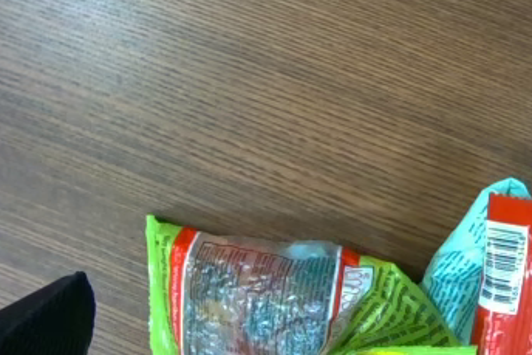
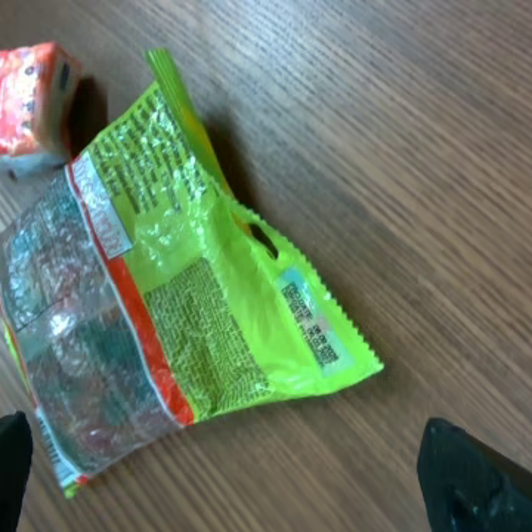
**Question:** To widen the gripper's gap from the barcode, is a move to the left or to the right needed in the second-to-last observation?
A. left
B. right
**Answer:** A

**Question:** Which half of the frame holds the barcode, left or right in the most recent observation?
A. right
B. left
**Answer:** B

